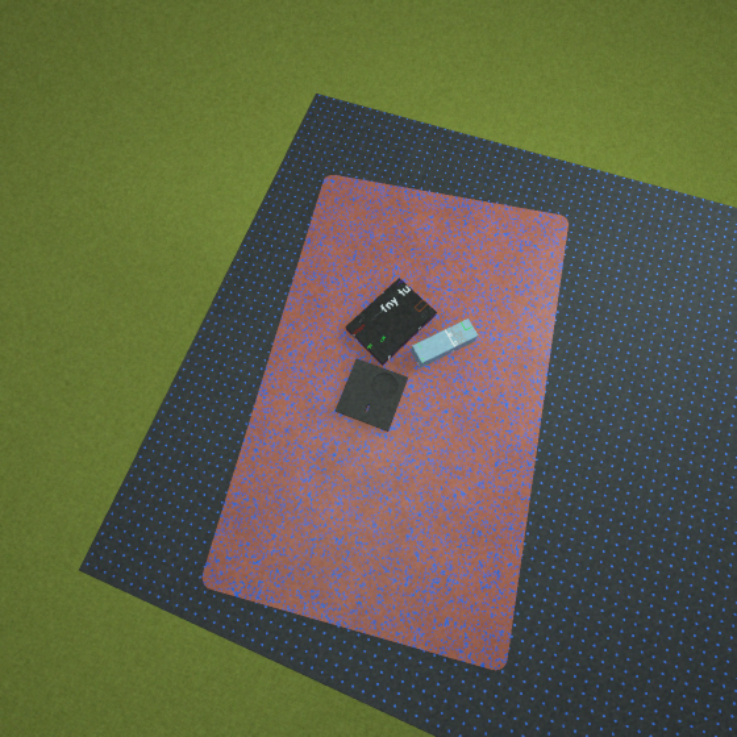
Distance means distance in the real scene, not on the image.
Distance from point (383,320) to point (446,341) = 104 mm
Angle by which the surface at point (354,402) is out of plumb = 90 degrees
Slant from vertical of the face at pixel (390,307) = 90 degrees
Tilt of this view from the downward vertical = 15 degrees
